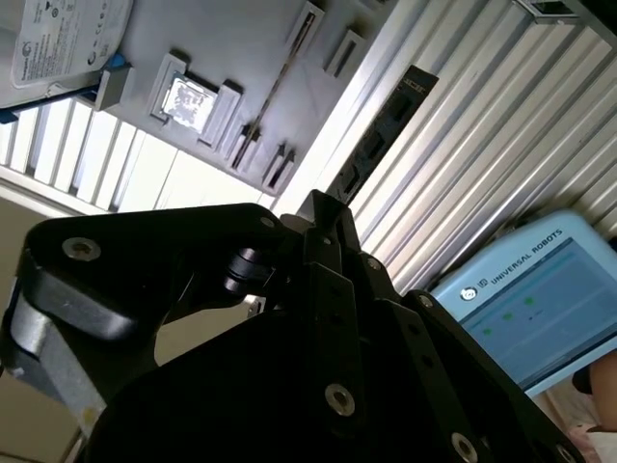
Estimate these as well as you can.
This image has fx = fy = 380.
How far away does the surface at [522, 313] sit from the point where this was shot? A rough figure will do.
About 0.41 m from the camera.
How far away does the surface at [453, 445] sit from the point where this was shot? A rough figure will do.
About 0.06 m from the camera.
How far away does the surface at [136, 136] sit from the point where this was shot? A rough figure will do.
About 0.34 m from the camera.
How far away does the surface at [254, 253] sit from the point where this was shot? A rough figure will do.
About 0.10 m from the camera.
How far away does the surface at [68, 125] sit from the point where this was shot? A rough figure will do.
About 0.34 m from the camera.
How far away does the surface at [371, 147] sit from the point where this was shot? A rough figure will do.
About 0.15 m from the camera.
